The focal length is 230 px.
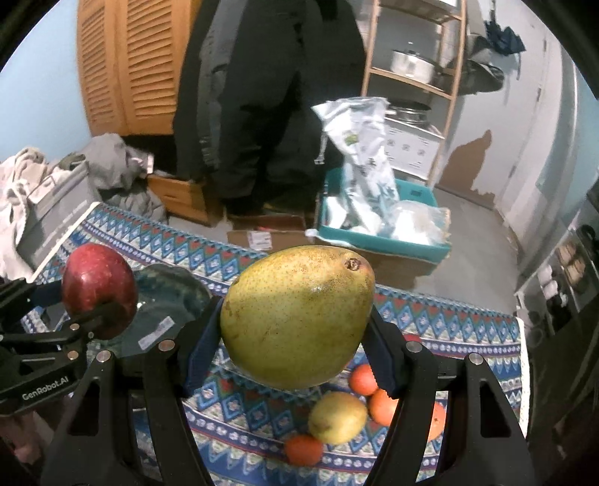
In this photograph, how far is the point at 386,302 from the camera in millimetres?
349

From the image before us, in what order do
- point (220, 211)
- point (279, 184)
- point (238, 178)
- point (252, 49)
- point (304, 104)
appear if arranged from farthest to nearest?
point (220, 211) > point (279, 184) > point (238, 178) > point (304, 104) > point (252, 49)

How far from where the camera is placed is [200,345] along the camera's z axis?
0.244 feet

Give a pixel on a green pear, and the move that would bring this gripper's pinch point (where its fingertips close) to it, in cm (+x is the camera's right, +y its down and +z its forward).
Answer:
[298, 317], offset (0.2, -0.9, -5.0)

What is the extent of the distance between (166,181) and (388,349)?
3.262 ft

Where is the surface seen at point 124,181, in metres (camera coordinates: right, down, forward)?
(-0.632, -0.229, 0.698)

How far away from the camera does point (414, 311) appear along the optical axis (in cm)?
33.7

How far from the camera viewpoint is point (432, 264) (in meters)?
0.52

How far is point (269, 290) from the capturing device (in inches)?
3.39

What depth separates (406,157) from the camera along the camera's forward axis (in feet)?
2.08

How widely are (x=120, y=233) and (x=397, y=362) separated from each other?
0.57 m

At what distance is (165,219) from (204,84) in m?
0.68

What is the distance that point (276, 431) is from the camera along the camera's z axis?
22.0 centimetres

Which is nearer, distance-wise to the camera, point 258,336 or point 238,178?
point 258,336

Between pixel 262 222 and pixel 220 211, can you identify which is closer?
pixel 262 222

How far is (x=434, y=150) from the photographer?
578mm

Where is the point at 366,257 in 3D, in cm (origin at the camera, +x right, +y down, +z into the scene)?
(18.6, 3.7, 53.9)

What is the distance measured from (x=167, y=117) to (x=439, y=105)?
3.453 feet
